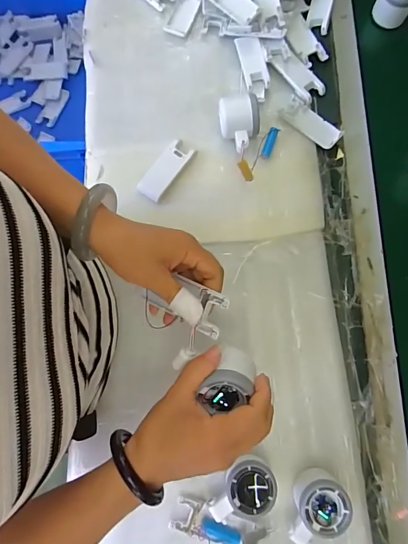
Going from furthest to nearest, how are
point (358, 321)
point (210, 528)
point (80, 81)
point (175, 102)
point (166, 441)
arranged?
point (80, 81), point (175, 102), point (358, 321), point (210, 528), point (166, 441)

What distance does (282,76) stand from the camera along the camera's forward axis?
592 mm

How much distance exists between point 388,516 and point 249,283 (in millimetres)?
349

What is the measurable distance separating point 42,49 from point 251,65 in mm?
646

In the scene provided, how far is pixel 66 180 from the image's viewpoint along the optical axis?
323 mm

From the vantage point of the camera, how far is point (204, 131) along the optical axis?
56.3 cm

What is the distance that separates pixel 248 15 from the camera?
22.85 inches

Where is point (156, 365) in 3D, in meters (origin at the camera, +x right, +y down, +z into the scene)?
(-0.065, 0.128, 0.498)

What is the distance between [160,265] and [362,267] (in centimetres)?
33.9

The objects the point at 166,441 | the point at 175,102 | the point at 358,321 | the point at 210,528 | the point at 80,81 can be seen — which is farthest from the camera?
the point at 80,81

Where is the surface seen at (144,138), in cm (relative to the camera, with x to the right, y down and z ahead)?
(-9.1, -20.5, 56.4)

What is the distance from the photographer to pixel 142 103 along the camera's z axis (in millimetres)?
584

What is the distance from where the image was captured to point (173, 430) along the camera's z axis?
298 millimetres

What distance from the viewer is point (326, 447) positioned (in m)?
0.46

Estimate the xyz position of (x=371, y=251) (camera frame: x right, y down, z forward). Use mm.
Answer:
(250, -30, 528)

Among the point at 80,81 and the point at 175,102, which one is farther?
the point at 80,81

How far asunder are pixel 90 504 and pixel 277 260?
1.201 feet

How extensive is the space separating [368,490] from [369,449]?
0.162 ft

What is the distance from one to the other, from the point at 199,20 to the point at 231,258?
0.41m

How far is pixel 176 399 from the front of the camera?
307mm

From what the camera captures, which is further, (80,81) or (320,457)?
(80,81)

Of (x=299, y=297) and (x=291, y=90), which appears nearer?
(x=299, y=297)

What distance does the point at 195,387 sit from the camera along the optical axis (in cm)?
30.9
